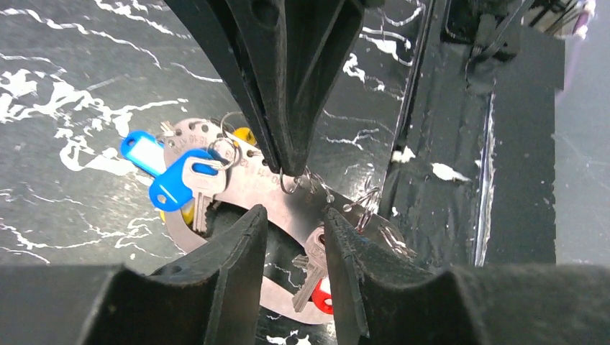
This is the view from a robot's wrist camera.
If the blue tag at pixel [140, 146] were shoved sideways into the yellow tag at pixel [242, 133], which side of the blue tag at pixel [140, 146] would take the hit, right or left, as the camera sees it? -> Right.
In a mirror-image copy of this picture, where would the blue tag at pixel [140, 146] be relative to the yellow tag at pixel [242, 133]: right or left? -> Right.
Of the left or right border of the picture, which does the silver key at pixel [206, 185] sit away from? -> Right.
